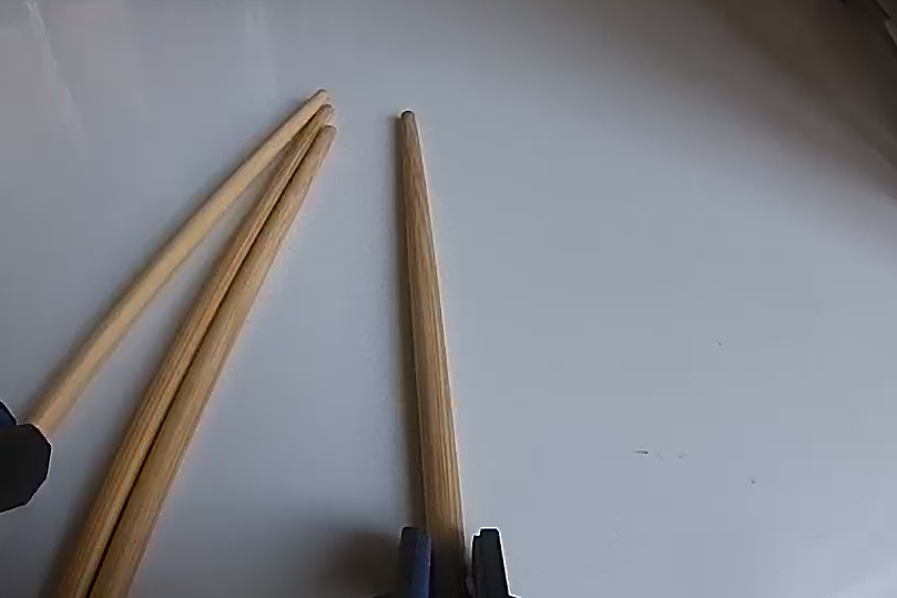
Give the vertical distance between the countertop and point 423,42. It's 0.0 cm up.
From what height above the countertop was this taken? It's 12.7 cm up.
